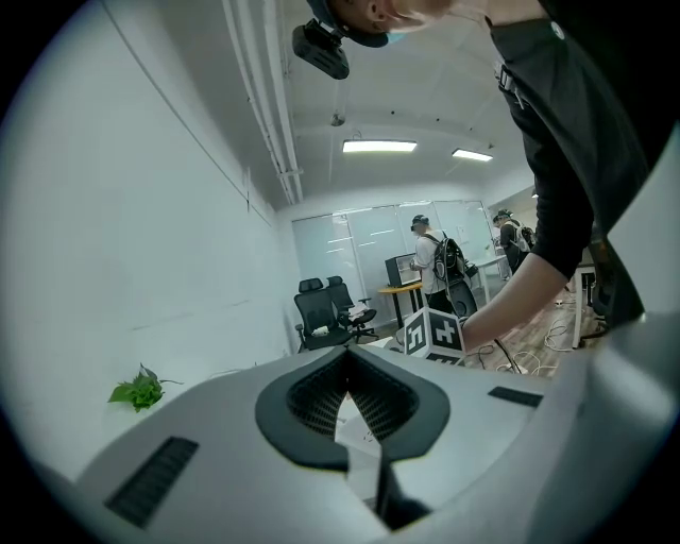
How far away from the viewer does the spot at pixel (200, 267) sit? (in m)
0.7 m.
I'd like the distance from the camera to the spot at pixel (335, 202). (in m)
3.0 m, roughly.
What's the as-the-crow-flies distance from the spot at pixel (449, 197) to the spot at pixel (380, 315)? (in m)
Roughly 3.4 m in a straight line.
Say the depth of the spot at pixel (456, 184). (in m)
Its depth is about 3.5 m.
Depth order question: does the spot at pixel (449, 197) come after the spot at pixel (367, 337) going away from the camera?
Yep
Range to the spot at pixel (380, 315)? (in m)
The spot at pixel (380, 315) sits about 3.0 m away.
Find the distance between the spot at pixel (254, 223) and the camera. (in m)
About 1.7 m.
